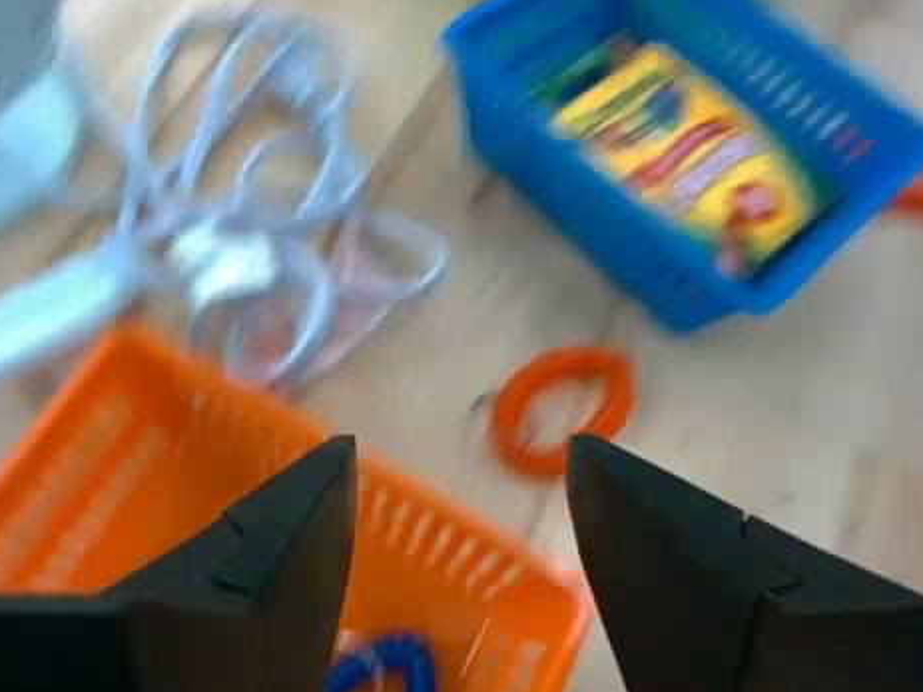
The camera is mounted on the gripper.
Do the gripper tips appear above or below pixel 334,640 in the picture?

above

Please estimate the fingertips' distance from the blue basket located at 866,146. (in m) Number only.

0.233

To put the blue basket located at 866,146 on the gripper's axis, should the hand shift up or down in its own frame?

up

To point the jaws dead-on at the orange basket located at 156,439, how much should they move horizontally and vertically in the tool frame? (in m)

left by 0.092; down by 0.045

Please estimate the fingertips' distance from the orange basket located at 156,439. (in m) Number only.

0.137

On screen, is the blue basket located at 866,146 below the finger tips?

no

